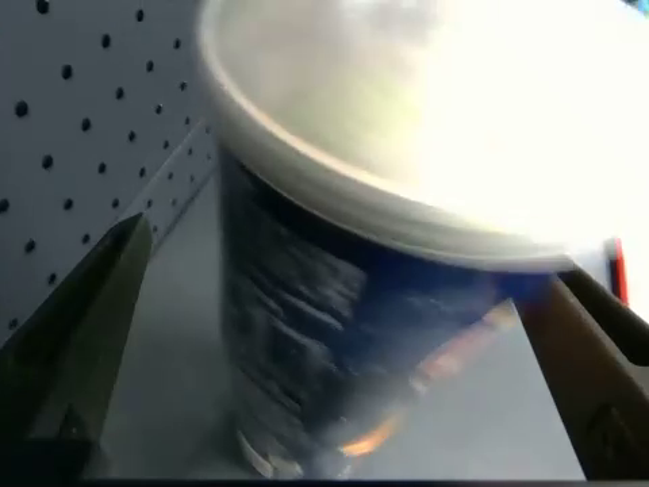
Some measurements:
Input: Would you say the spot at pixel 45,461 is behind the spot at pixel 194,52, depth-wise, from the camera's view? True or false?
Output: False
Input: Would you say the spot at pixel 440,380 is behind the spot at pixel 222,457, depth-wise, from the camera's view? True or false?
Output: True
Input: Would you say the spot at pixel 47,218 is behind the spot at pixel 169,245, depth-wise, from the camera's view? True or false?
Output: False
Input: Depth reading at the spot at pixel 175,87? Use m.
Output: Approximately 0.256 metres
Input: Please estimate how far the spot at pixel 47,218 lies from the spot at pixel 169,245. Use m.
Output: Approximately 0.097 metres
